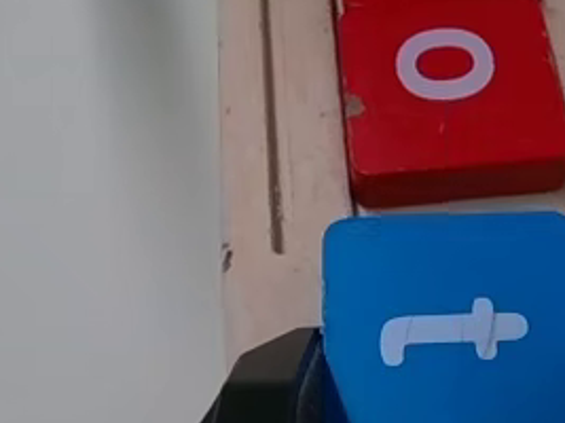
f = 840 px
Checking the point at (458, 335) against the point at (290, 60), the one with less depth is the point at (458, 335).
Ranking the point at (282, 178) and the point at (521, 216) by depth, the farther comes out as the point at (282, 178).
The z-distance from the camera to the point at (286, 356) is 87 mm.
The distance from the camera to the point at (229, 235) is 113 mm.
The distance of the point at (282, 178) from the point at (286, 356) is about 35 mm.
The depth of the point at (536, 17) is 118 mm.
